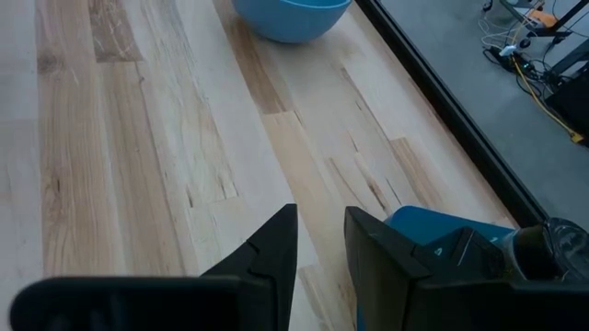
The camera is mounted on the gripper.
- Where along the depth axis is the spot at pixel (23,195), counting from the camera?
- 20.4 cm
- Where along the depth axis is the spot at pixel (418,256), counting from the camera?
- 6.7 cm
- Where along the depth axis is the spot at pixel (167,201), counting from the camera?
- 22.8 cm
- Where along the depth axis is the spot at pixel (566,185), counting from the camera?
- 185.4 cm
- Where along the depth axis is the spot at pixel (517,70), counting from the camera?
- 243.7 cm
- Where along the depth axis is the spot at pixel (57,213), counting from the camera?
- 20.3 cm
